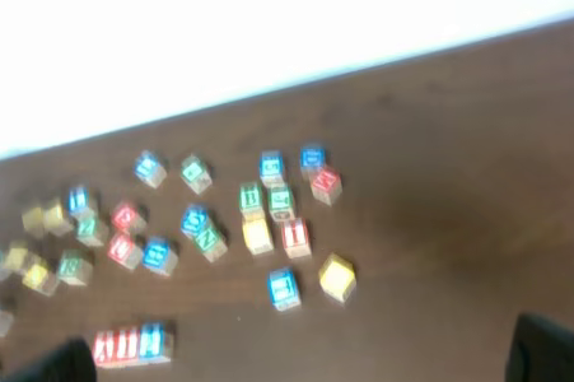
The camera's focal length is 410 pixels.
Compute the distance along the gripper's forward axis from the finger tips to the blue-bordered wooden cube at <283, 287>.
about 13.0 inches
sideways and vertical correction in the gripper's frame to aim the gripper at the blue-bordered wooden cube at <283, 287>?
left 0.4 inches; down 8.2 inches
